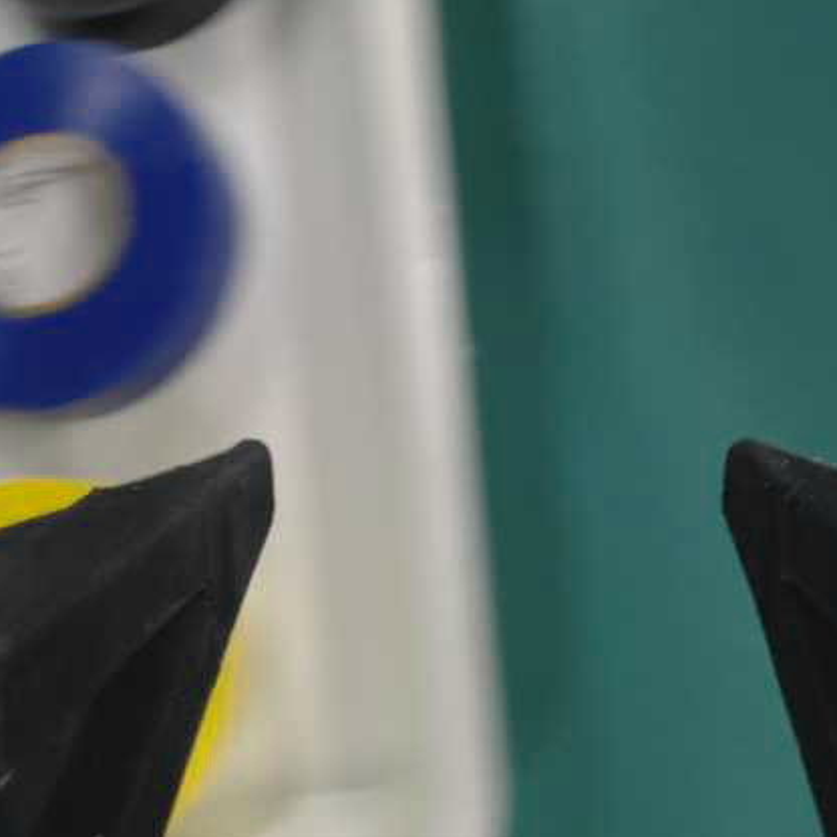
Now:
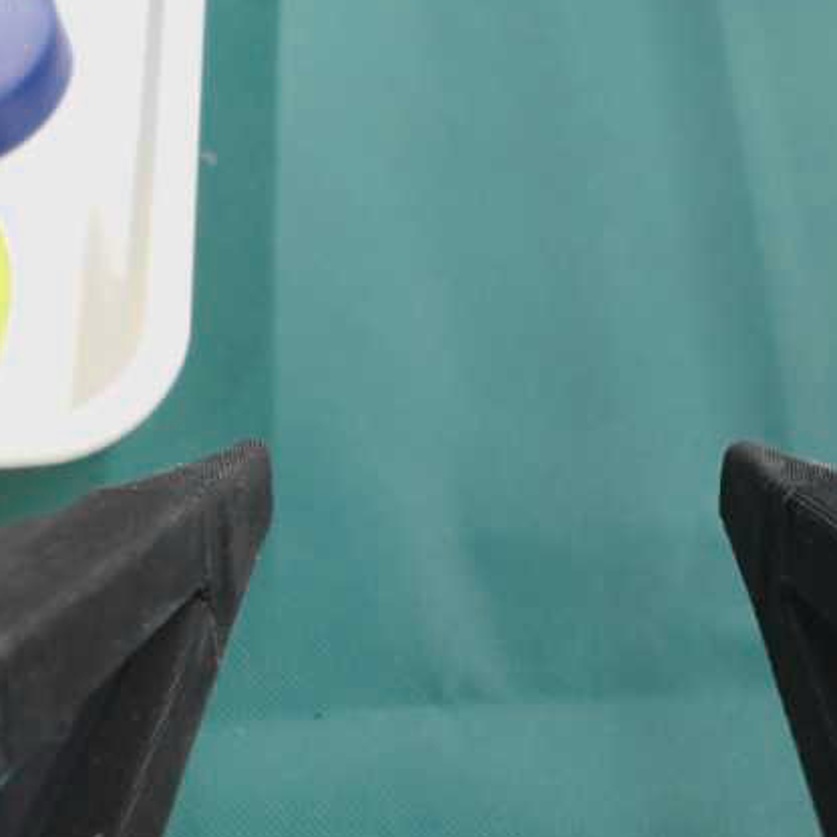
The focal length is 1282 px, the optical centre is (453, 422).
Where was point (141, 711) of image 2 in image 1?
on the gripper
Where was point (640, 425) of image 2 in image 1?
out of view
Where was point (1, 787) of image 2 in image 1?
on the gripper
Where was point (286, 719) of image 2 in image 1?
out of view
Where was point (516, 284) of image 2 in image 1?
out of view
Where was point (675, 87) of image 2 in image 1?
out of view
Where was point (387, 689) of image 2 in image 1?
out of view
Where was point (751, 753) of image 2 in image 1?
out of view
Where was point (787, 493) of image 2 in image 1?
on the gripper
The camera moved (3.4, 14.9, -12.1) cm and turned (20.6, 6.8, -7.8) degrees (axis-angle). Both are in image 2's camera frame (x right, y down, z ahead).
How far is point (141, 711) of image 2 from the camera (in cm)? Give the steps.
Same point in image 1: it moves with the camera, so can't triangulate
Depth by eye: about 13.4 cm
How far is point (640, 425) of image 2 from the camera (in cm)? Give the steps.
Same point in image 1: out of view, so can't triangulate
Depth by eye: about 32.1 cm
